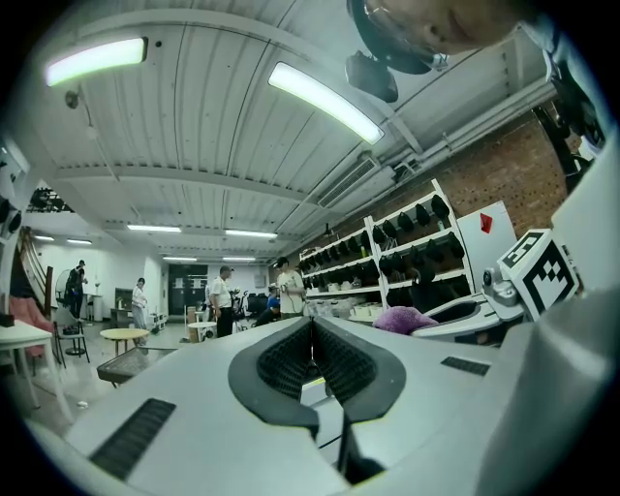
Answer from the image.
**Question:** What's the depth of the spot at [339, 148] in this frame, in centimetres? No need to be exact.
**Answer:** It's roughly 191cm from the lens.

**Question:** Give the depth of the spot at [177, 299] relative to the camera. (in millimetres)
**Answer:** It's 4328mm away.

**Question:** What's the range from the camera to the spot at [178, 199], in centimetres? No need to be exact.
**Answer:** Close to 226cm.

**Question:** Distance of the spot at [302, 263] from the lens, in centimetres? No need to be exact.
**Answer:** Estimated at 350cm.

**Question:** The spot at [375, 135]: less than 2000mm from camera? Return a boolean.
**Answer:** true

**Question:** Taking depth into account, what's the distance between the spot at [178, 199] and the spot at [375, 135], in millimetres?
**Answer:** Best guess: 3450mm.

